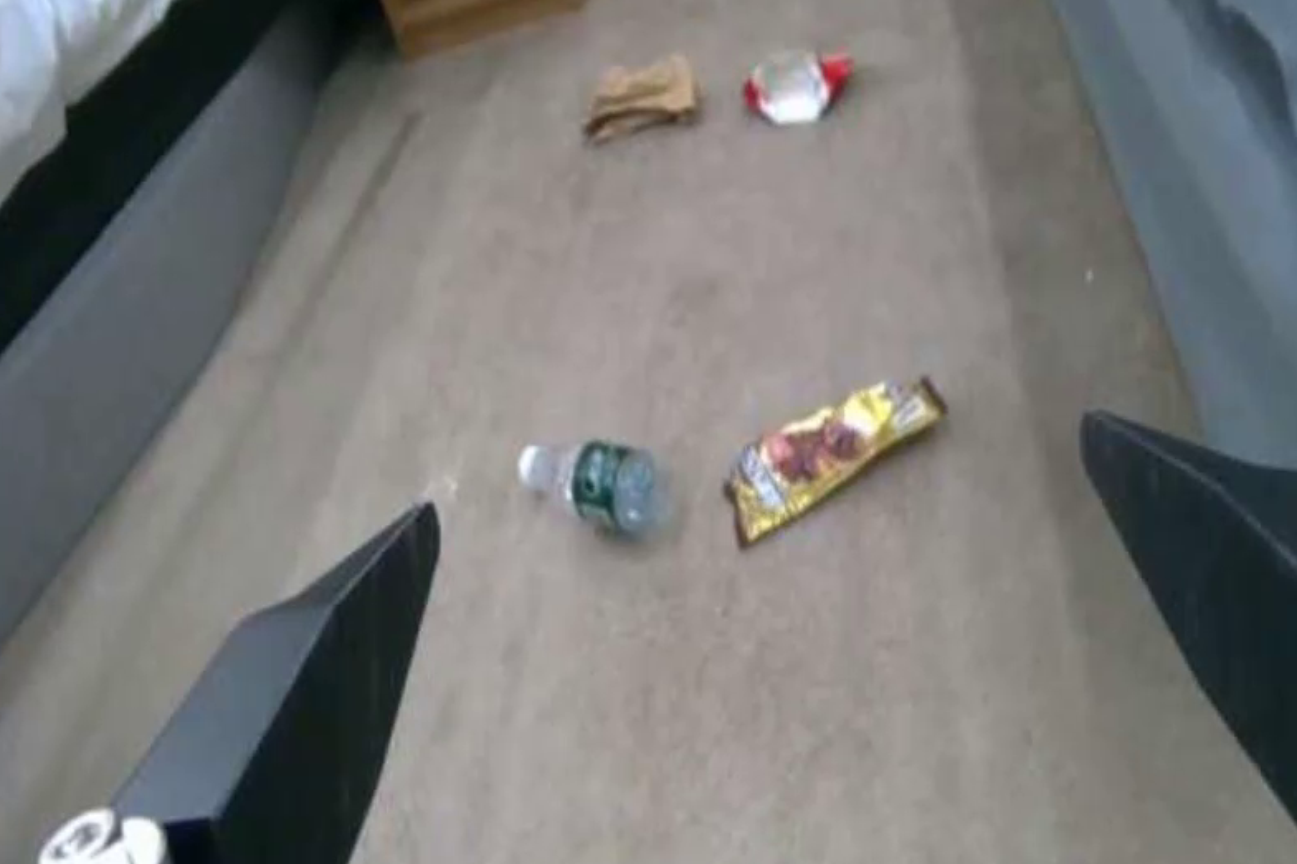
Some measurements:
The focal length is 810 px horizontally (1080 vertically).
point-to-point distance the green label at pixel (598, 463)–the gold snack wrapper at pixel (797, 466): 17.9 centimeters
